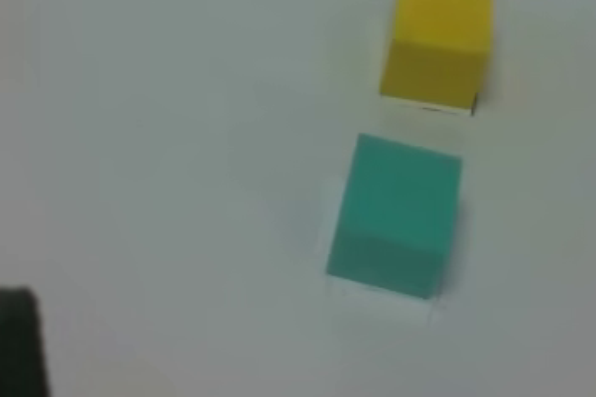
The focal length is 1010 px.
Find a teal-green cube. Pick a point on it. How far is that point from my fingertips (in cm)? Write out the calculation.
Where the fingertips would meet: pixel (350, 332), depth ≈ 12.0 cm
Teal-green cube: pixel (394, 214), depth ≈ 35.7 cm
Ahead = object depth - fingertip depth = 35.7 - 12.0 = 23.7 cm
Right of the fingertips ≈ 2.5 cm
Down from the fingertips ≈ 1.9 cm
Straight-line distance = sqrt(ahead^2 + right^2 + down^2) = sqrt(23.7^2 + 2.5^2 + 1.9^2) = 23.9 cm
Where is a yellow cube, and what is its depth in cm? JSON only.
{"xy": [441, 36], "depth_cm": 40.8}
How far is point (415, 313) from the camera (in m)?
0.373
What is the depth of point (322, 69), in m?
0.442
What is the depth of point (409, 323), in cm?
37.0
